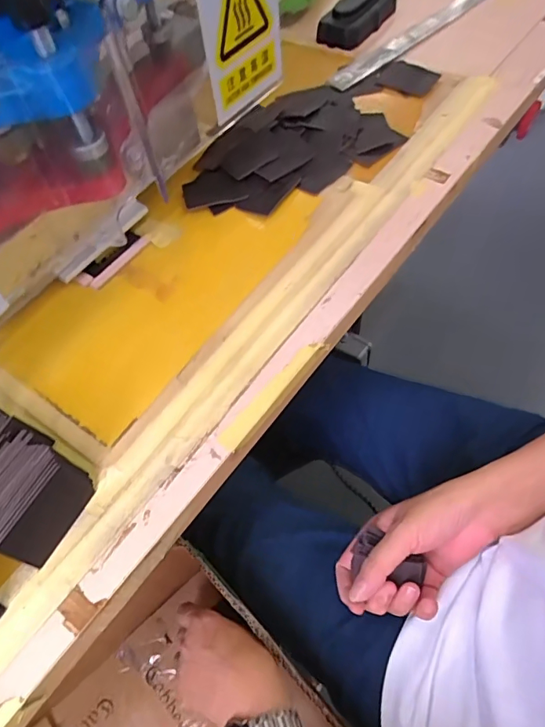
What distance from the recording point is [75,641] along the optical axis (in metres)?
0.250

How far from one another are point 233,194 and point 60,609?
0.342m

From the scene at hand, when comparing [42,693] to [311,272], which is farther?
[311,272]

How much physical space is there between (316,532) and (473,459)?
0.646 ft

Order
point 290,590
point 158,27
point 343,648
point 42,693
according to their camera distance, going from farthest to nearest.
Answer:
1. point 290,590
2. point 343,648
3. point 158,27
4. point 42,693

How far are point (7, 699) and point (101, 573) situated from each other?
0.077 metres

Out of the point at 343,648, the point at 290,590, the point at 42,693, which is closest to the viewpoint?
the point at 42,693

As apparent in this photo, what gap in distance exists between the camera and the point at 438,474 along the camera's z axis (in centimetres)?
54.9

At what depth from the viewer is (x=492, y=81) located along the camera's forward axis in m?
0.492

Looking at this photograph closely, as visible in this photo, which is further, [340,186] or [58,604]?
[340,186]

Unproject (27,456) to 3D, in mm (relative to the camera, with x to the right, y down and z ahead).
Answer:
(-146, 56, 273)

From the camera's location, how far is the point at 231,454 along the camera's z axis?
1.001 feet

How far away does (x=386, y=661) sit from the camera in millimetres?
387

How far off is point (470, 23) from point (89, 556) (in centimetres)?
66.7

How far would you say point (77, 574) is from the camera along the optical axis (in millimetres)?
267

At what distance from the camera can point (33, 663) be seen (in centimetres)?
24.4

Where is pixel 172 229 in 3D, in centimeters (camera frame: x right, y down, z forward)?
(-8.5, -11.2, 41.0)

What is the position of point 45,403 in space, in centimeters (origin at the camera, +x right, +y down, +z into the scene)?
(-16.0, 2.9, 32.7)

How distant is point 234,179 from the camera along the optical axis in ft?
1.398

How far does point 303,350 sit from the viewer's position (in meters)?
0.342

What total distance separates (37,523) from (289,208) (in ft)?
1.004

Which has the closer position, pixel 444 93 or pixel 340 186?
pixel 340 186

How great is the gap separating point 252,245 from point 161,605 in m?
0.422
